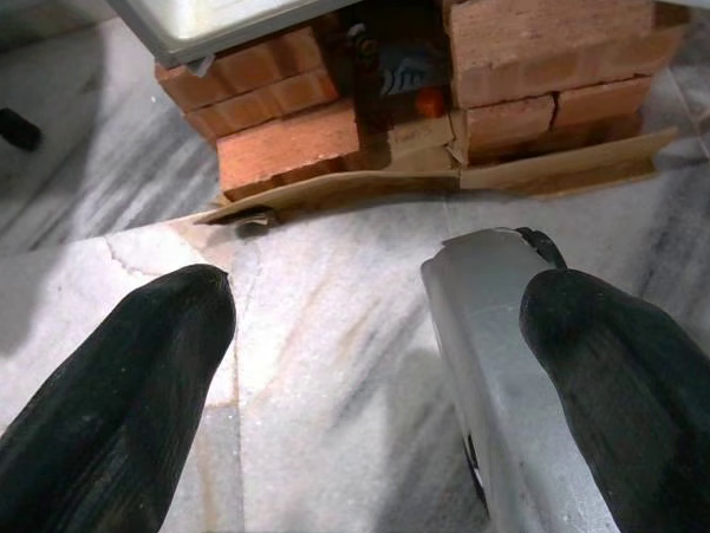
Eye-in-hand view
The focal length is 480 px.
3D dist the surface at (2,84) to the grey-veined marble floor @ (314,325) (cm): 84.3
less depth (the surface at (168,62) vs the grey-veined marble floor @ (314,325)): surface at (168,62)
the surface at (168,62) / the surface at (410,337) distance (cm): 41.2
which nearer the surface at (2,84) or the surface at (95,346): surface at (95,346)
